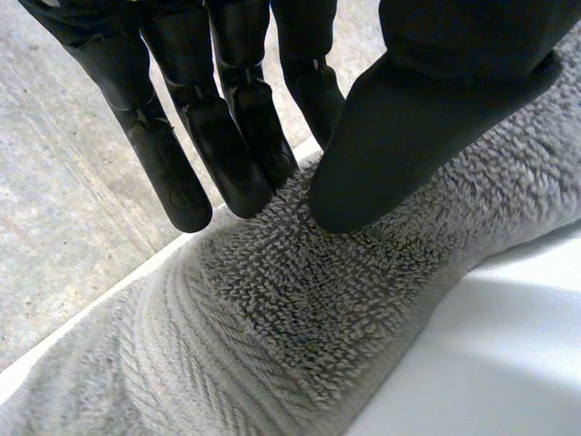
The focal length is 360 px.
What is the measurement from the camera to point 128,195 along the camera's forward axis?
1.711ft

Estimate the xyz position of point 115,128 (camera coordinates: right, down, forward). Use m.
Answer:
(-0.256, -0.135, 0.516)

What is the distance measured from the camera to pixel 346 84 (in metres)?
0.746

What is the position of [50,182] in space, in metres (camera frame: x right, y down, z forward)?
(-0.322, -0.052, 0.472)

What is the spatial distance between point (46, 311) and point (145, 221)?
17.1cm

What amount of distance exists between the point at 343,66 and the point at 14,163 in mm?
602

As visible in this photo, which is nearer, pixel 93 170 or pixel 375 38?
pixel 93 170

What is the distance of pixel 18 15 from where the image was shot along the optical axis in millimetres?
461

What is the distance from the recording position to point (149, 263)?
50.1cm

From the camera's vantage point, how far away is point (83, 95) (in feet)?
1.626

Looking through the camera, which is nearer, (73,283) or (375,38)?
(73,283)

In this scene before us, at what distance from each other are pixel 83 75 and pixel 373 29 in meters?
0.604

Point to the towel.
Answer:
(300, 319)

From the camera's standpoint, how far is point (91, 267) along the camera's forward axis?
0.492m

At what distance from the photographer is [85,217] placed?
1.613 feet

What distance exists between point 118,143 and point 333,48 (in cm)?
47.1

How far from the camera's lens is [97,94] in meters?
0.505
